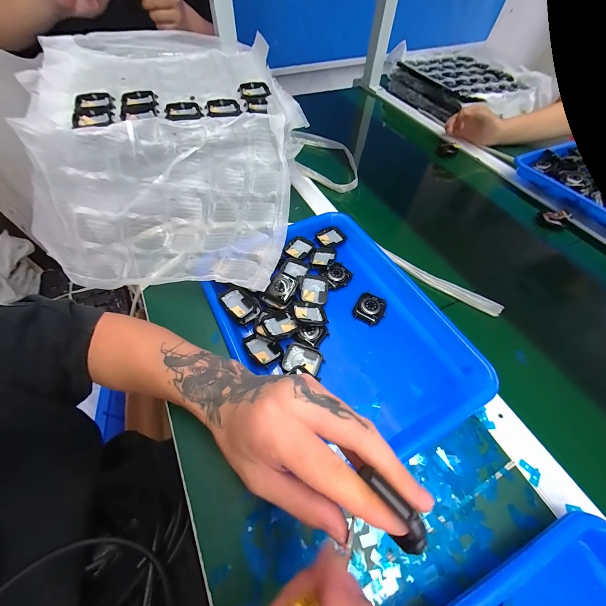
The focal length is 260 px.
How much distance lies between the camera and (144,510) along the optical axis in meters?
0.303

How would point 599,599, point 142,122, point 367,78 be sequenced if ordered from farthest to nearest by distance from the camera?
1. point 367,78
2. point 142,122
3. point 599,599

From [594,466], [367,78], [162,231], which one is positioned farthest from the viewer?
[367,78]

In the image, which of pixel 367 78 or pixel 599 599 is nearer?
pixel 599 599

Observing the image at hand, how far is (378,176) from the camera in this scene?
124.8 cm

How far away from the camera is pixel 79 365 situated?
0.263 m

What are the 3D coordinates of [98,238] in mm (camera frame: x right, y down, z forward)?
(-298, -94, 378)

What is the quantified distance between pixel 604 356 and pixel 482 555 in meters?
0.902

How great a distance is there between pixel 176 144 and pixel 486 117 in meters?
0.636

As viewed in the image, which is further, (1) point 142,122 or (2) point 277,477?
(1) point 142,122

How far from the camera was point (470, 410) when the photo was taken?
264 mm

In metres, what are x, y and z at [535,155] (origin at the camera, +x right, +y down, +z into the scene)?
(0.475, -0.301, 0.529)

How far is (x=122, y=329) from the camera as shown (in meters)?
0.272

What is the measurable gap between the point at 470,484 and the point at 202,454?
0.868ft

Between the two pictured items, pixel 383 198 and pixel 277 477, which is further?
pixel 383 198

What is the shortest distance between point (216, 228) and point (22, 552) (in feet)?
1.231

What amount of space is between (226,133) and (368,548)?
49.8cm

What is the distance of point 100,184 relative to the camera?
33.8cm

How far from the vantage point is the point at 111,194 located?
35.2cm

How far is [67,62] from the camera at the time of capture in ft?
1.379

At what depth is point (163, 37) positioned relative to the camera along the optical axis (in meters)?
0.482

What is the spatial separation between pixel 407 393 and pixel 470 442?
0.074 m

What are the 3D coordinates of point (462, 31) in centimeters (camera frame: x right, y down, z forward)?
(77.5, -131.9, 125.7)
